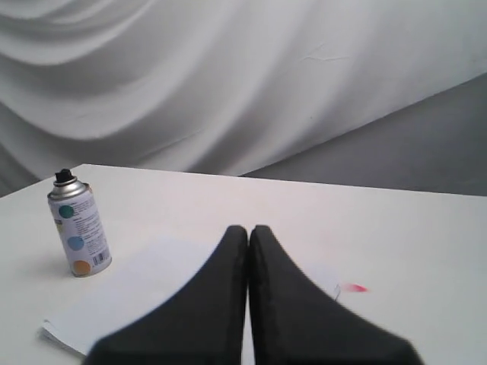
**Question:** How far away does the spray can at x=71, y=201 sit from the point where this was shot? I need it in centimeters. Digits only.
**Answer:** 52.5

